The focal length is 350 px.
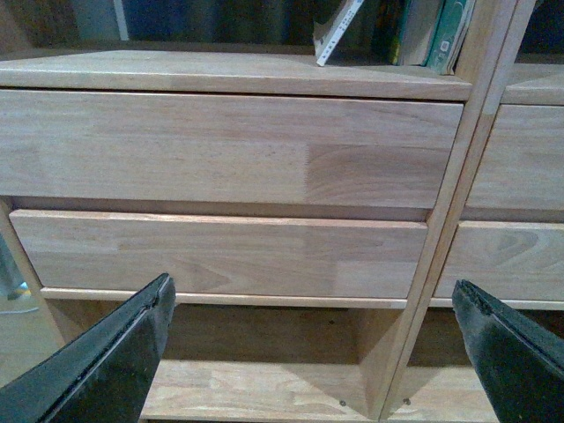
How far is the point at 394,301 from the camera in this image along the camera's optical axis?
1.765 feet

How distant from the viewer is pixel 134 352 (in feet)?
0.259

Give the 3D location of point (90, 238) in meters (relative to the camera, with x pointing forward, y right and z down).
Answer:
(0.479, -0.262, 0.030)

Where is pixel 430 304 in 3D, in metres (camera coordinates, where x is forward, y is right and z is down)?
(0.548, 0.233, 0.138)

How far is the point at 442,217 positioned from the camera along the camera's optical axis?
17.79 inches

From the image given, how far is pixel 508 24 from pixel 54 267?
63.5cm

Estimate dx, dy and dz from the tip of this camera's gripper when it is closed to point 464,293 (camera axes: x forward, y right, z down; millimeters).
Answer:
(-5, 42, 0)

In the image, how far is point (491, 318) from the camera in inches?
3.33

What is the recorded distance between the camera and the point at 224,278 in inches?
20.20

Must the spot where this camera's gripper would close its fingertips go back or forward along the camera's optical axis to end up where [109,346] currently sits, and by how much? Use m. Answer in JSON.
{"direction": "back", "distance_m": 0.031}

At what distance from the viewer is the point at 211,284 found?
52.0 cm

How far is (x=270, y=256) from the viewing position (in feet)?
1.607

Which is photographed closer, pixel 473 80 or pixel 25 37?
pixel 473 80

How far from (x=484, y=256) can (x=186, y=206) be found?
416mm

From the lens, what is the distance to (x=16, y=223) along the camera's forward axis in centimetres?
46.9

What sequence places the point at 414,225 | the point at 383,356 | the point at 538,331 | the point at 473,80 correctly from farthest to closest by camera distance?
the point at 383,356, the point at 414,225, the point at 473,80, the point at 538,331

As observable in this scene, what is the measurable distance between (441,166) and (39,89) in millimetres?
460

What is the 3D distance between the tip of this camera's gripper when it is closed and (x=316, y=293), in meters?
0.441

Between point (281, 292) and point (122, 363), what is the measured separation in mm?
462

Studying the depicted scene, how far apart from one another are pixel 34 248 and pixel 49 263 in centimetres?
3.0

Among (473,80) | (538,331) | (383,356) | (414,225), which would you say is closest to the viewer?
(538,331)

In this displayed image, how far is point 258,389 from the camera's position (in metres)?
0.768

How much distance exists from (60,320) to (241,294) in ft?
1.059

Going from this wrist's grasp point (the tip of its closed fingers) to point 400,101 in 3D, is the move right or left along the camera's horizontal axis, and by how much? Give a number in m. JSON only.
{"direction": "right", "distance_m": 0.118}

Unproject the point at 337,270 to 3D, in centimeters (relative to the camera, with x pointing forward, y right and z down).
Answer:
(50.2, 8.0, 7.7)

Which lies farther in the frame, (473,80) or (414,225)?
(414,225)

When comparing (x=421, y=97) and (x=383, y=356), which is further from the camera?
(x=383, y=356)
